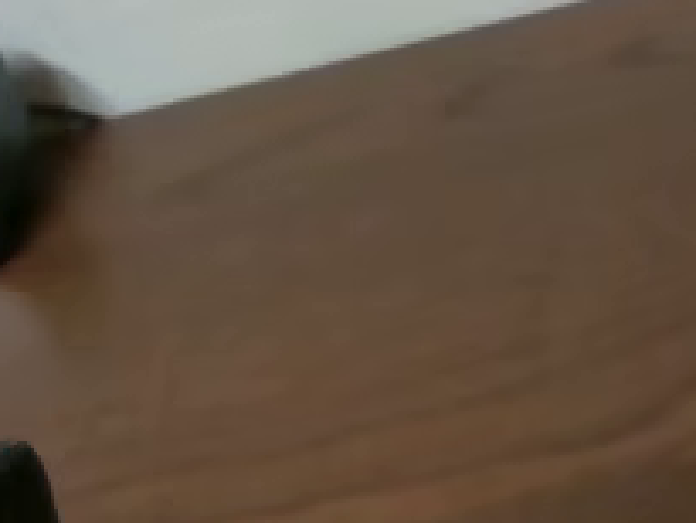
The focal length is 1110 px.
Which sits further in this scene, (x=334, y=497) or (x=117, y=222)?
(x=117, y=222)

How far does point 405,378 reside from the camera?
38.4cm

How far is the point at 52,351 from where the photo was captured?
46.8cm

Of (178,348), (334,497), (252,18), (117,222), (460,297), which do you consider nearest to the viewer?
(334,497)

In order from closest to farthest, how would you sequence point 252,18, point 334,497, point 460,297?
1. point 334,497
2. point 460,297
3. point 252,18

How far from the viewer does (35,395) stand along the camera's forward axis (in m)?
0.45

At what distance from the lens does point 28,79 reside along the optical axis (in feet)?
2.05

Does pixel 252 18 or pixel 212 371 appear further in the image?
pixel 252 18

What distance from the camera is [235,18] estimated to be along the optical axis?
59.7cm

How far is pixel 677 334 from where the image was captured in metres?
0.35

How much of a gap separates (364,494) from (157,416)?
3.82 inches

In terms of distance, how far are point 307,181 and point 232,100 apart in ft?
0.38

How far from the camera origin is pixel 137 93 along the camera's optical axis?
626 mm

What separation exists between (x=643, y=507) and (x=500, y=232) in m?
0.15

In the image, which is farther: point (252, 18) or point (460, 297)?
point (252, 18)

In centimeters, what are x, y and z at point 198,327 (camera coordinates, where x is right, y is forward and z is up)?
(-5.4, 44.8, -2.4)

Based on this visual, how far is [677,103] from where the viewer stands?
465mm

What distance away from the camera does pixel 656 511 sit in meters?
0.30

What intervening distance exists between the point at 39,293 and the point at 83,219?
55 millimetres

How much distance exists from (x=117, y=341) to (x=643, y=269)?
0.21m

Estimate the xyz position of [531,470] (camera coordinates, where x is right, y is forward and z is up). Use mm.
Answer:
(55, 331, -62)

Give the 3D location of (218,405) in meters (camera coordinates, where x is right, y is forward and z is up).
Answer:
(-0.041, 0.406, -0.048)

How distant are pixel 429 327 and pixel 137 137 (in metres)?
0.26
